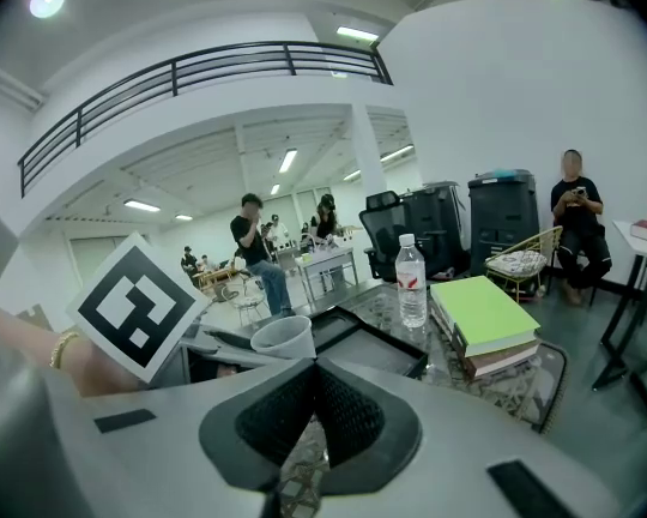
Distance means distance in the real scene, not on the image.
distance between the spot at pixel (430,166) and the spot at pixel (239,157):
11 feet
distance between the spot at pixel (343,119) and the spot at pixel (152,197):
13 feet
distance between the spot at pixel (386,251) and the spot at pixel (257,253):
5 feet
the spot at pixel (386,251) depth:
6 feet
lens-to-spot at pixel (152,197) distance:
9 feet
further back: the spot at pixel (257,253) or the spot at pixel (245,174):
the spot at pixel (245,174)
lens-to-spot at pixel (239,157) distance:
10 feet
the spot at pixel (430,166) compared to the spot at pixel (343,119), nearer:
the spot at pixel (430,166)
